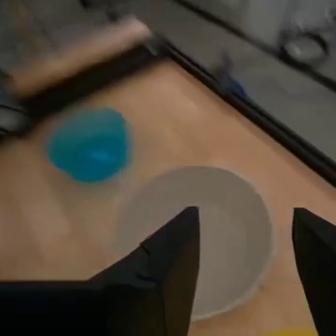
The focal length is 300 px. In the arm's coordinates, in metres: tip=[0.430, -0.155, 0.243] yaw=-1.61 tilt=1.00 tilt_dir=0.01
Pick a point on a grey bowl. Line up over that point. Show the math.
Grey bowl: at (234, 232)
Going straight down, the gripper lands at: (243, 333)
Offset right in the image ≈ -0.005 m
Offset up in the image ≈ 0.109 m
Image right, in the arm's axes = (cos(yaw), sin(yaw)) = (cos(-1.61), sin(-1.61)) = (-0.039, -0.999)
Image up, in the arm's axes = (-sin(yaw), cos(yaw)) = (0.999, -0.039)
Move = offset right × image right + offset up × image up = -0.005 × (-0.039, -0.999) + 0.109 × (0.999, -0.039) = (0.109, 0.001) m
New position = tip + move = (0.430, -0.155) + (0.109, 0.001) = (0.539, -0.154) m
Distance to move = √(0.109² + 0.001²) = 0.109 m
Lined up already (within 0.02 m)? 0.109 ≥ 0.02, so no
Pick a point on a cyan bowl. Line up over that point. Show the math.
Cyan bowl: at (91, 147)
Going straight down, the gripper lands at: (243, 333)
Offset right in the image ≈ -0.203 m
Offset up in the image ≈ 0.229 m
Image right, in the arm's axes = (cos(yaw), sin(yaw)) = (cos(-1.61), sin(-1.61)) = (-0.039, -0.999)
Image up, in the arm's axes = (-sin(yaw), cos(yaw)) = (0.999, -0.039)
Move = offset right × image right + offset up × image up = -0.203 × (-0.039, -0.999) + 0.229 × (0.999, -0.039) = (0.237, 0.194) m
New position = tip + move = (0.430, -0.155) + (0.237, 0.194) = (0.667, 0.039) m
Distance to move = √(0.237² + 0.194²) = 0.306 m
Lined up already (within 0.02 m)? 0.306 ≥ 0.02, so no
